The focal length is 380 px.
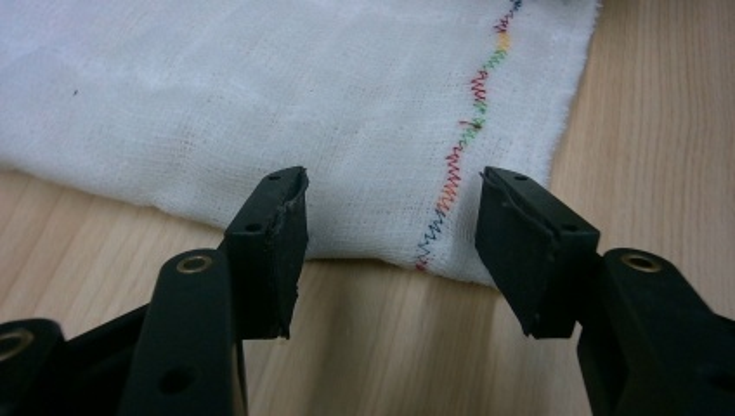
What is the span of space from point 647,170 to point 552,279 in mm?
79

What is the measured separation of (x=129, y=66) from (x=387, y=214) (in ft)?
0.351

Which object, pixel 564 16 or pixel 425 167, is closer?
pixel 425 167

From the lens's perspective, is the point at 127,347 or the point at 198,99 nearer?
the point at 127,347

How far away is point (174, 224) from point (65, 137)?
4.9cm

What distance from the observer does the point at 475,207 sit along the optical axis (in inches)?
4.09

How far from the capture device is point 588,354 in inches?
2.71

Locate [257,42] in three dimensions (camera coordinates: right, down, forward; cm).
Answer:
(-4.1, -6.1, 13.8)

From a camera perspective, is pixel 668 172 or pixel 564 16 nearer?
pixel 668 172

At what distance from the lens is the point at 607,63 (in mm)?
135

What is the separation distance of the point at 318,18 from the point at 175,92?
5.9 cm

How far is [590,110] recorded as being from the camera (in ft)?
0.419

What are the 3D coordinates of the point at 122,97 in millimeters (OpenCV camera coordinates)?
(-83, -38, 127)

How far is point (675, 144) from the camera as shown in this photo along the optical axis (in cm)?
12.3

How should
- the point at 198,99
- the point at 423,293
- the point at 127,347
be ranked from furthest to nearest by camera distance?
the point at 198,99
the point at 423,293
the point at 127,347

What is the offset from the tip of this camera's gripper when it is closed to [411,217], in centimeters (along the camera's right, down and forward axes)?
(0.3, 0.1, -0.2)

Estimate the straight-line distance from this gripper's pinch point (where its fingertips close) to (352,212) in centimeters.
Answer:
1.5

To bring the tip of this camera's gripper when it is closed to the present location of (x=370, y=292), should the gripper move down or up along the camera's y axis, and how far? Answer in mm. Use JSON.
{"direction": "down", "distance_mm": 21}

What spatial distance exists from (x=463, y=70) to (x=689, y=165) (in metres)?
0.079

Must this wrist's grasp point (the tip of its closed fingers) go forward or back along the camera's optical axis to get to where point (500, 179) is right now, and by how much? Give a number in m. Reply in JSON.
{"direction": "back", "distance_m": 0.023}

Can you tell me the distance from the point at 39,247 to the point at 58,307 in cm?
2.0

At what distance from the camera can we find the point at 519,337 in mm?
101

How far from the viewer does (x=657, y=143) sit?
0.404 ft

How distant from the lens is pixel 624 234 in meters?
0.112

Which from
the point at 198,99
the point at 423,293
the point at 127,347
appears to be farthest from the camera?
the point at 198,99

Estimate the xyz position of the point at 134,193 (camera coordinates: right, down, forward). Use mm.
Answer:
(-73, -5, 116)

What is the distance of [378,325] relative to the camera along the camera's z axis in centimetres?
10.2
